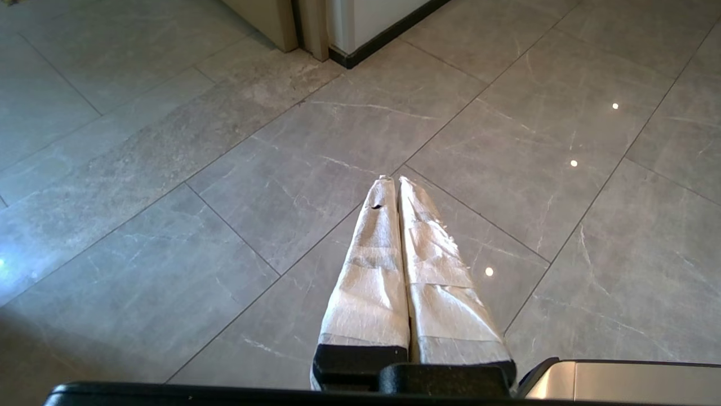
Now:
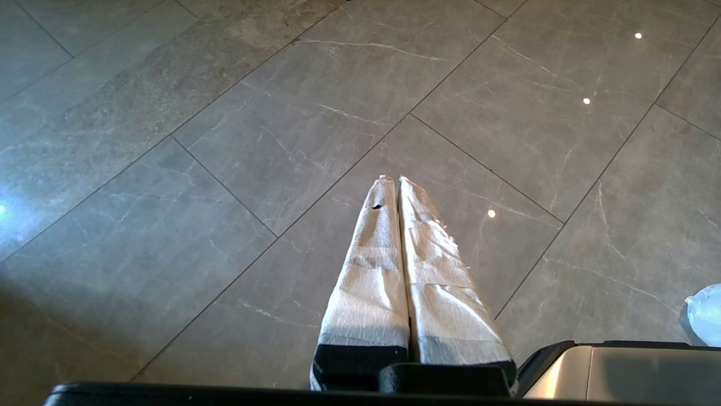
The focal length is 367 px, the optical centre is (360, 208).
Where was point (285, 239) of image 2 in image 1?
[287, 277]
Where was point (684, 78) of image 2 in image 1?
[648, 135]
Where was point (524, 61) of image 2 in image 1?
[506, 120]
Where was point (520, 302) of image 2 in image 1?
[513, 338]
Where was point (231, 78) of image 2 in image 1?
[242, 133]
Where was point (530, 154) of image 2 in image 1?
[516, 200]
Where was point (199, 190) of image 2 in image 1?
[208, 231]
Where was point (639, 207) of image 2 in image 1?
[619, 248]
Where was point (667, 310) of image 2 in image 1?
[655, 346]
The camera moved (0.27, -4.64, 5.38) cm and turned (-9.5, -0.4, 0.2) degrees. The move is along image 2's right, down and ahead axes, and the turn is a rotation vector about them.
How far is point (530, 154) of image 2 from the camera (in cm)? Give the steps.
Match in image 1: (516, 200)
Lens distortion: small
Without the rotation = (516, 200) rotated by (9.5, 0.4, -0.2) degrees = (522, 138)
Shift in y = 138 - 154 = -16 px
Pixels from centre = 138 - 208 = -70 px
Depth = (focal length * move down - pixels from centre * move ahead) / shift = (367 * (-4.64) - (-70) * 5.38) / (-16) = (-1702.88 - (-376.6)) / (-16) = -1326.28 / (-16) = 82.9 cm
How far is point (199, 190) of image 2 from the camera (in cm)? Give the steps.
Match in image 1: (208, 231)
Lens distortion: small
Without the rotation = (208, 231) rotated by (9.5, 0.4, -0.2) degrees = (210, 171)
Shift in y = 171 - 190 = -19 px
Pixels from centre = 171 - 208 = -37 px
Depth = (focal length * move down - pixels from centre * move ahead) / shift = (367 * (-4.64) - (-37) * 5.38) / (-19) = (-1702.88 - (-199.06)) / (-19) = -1503.82 / (-19) = 79.1 cm
